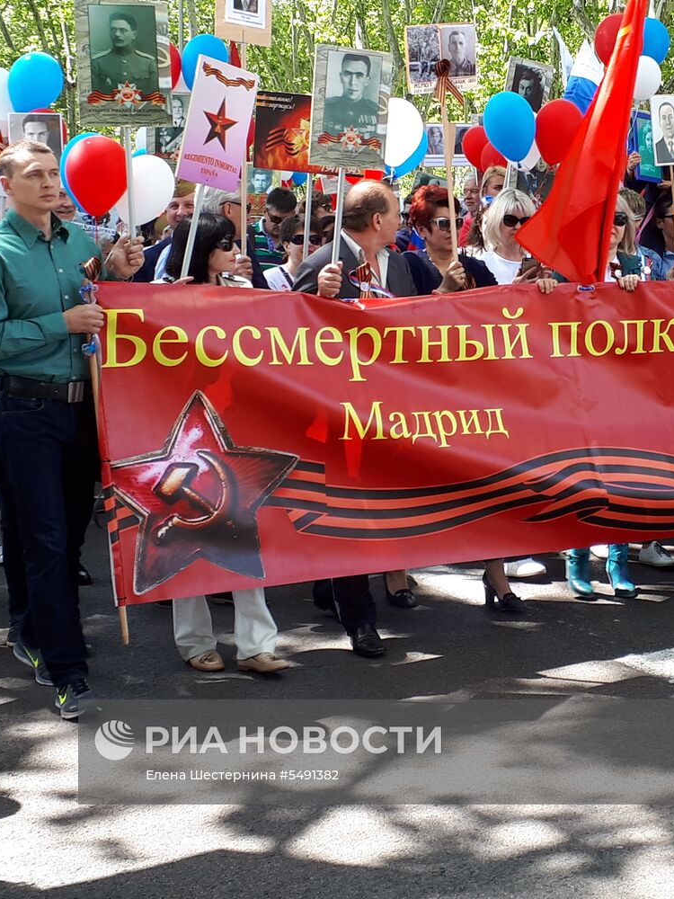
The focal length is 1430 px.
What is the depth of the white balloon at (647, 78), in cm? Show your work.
Endpoints: (649, 56), (642, 102)
Real span: about 35.4 cm
Apparent span = sqrt((649 - 642)^2 + (102 - 56)^2) = 47 px
Depth = focal length * real span / apparent span = 1430 * 35.4 / 47 = 1077.1 cm
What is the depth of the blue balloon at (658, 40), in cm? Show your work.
Endpoints: (659, 19), (655, 62)
Real span: about 34.4 cm
Apparent span = sqrt((659 - 655)^2 + (62 - 19)^2) = 43 px
Depth = focal length * real span / apparent span = 1430 * 34.4 / 43 = 1144.0 cm
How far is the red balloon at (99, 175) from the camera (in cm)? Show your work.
Endpoints: (96, 135), (96, 216)
Real span: about 36.8 cm
Apparent span = 216 - 135 = 81 px
Depth = focal length * real span / apparent span = 1430 * 36.8 / 81 = 649.7 cm
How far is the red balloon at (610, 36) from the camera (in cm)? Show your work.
Endpoints: (618, 13), (602, 63)
Real span: about 36.4 cm
Apparent span = sqrt((618 - 602)^2 + (63 - 13)^2) = 52 px
Depth = focal length * real span / apparent span = 1430 * 36.4 / 52 = 1001.0 cm
